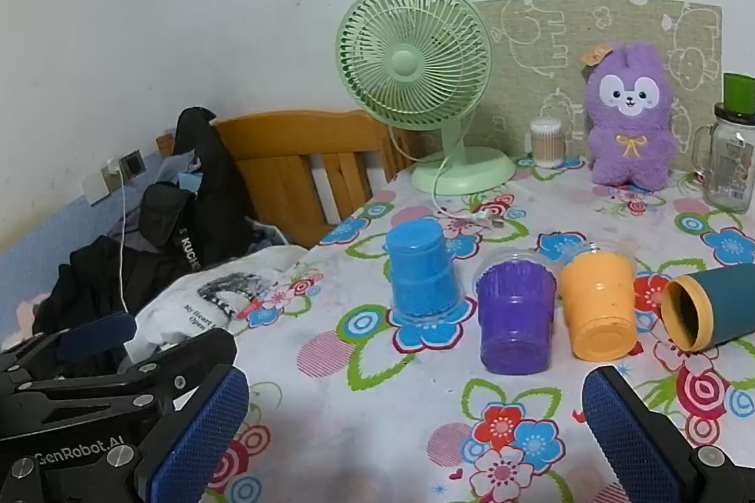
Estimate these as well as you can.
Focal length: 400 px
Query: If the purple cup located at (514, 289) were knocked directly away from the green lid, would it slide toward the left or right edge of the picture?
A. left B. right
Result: A
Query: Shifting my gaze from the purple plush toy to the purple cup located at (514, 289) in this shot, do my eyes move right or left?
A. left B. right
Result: A
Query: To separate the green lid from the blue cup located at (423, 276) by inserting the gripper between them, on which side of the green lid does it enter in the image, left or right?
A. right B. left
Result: B
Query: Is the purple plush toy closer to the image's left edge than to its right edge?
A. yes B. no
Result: B
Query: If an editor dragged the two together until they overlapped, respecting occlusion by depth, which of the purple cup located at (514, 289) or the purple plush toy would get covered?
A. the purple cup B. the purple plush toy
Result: B
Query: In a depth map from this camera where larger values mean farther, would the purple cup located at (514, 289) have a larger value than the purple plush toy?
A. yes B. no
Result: B
